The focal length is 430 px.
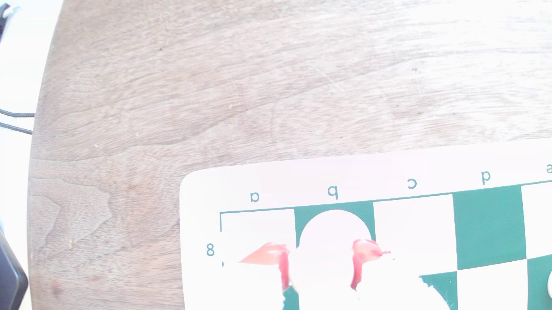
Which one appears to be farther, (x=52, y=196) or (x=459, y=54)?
(x=52, y=196)

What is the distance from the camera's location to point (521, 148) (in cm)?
18.1

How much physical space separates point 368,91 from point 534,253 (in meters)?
0.117

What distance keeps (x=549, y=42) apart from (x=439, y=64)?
0.072m

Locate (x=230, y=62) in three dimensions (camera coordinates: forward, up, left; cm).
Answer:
(22.8, 5.0, 2.5)

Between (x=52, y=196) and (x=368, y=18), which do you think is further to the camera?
(x=52, y=196)

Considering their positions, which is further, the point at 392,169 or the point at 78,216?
the point at 78,216

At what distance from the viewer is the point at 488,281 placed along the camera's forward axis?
0.172 meters

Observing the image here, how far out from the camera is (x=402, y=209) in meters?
0.190

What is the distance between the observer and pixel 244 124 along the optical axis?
21.8cm

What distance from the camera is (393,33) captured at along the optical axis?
210mm

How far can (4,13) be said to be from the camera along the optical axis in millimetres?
314

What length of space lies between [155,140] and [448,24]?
17.1 centimetres

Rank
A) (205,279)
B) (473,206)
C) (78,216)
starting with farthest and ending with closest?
(78,216) → (205,279) → (473,206)

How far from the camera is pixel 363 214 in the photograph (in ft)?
0.634

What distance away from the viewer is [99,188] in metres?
0.232

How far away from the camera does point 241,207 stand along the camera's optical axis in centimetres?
20.8

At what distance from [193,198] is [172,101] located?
0.057m

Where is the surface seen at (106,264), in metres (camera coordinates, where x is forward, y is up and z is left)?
(0.221, -0.062, 0.099)

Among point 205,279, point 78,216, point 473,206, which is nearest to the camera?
point 473,206

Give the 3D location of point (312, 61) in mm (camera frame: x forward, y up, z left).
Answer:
(217, 48, -18)

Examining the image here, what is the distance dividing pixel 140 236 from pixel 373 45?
6.29 inches

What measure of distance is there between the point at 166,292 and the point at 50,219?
100 mm
